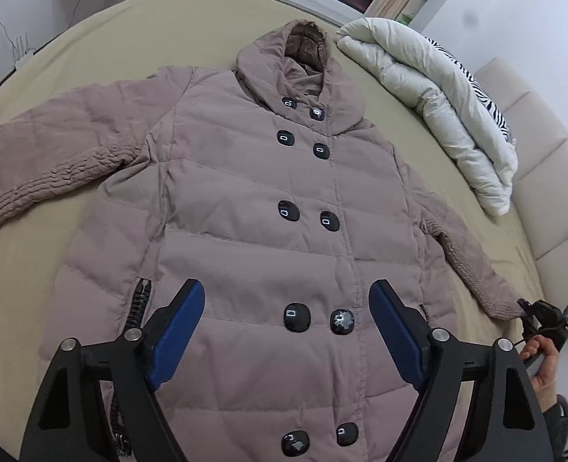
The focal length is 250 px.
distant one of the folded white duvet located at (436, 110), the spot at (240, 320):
the folded white duvet located at (436, 110)
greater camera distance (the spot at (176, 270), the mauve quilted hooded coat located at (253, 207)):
the mauve quilted hooded coat located at (253, 207)
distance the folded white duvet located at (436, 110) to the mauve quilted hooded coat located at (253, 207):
79.8 cm
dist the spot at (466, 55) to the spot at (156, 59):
272.2 cm
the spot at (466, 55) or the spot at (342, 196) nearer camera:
the spot at (342, 196)
